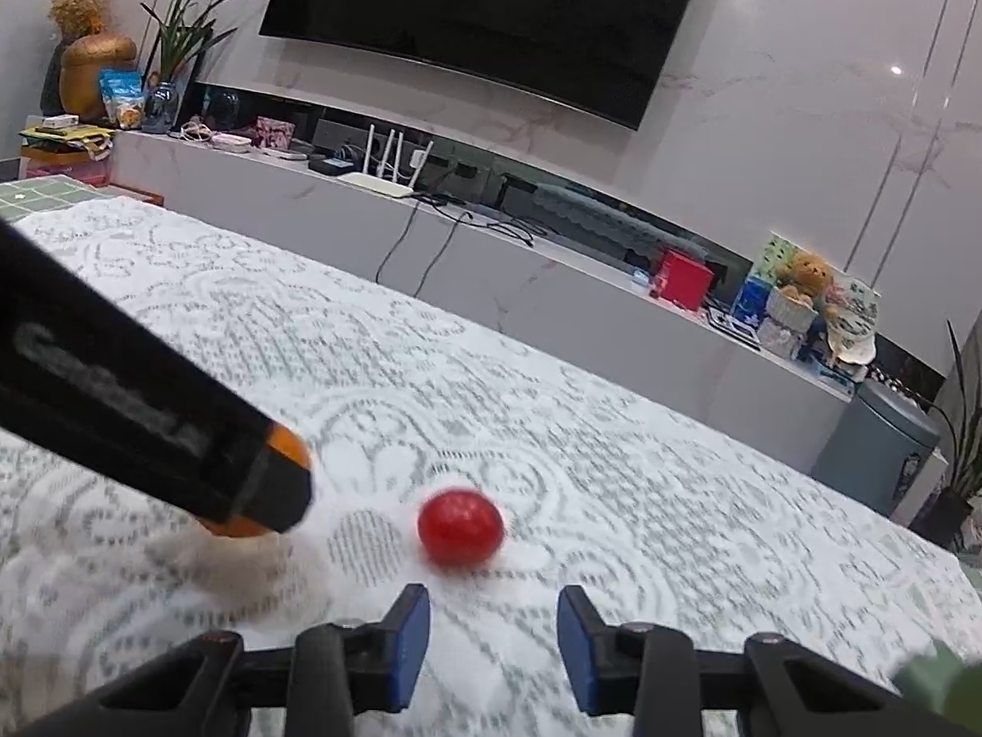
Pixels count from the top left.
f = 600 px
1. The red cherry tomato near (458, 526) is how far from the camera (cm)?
Around 21.2 cm.
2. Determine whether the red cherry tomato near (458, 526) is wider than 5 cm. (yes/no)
No.
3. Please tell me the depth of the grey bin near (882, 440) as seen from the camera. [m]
Around 1.170 m.
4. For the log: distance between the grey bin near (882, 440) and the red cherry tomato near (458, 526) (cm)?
Around 131.9 cm.
